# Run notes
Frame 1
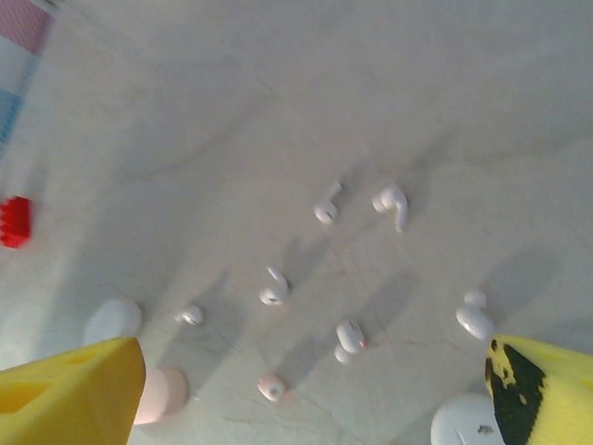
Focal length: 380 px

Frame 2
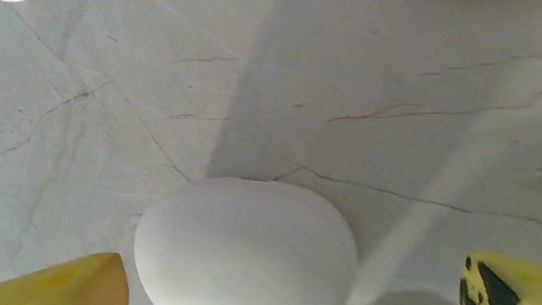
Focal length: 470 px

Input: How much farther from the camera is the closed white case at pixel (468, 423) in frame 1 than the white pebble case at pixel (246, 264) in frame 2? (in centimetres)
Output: 8.7 centimetres
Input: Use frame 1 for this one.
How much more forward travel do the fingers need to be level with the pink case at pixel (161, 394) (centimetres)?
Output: 13.7 centimetres
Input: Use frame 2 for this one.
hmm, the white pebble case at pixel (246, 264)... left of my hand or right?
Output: left
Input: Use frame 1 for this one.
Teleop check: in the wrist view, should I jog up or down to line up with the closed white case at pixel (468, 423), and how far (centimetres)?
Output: down by 11.6 centimetres
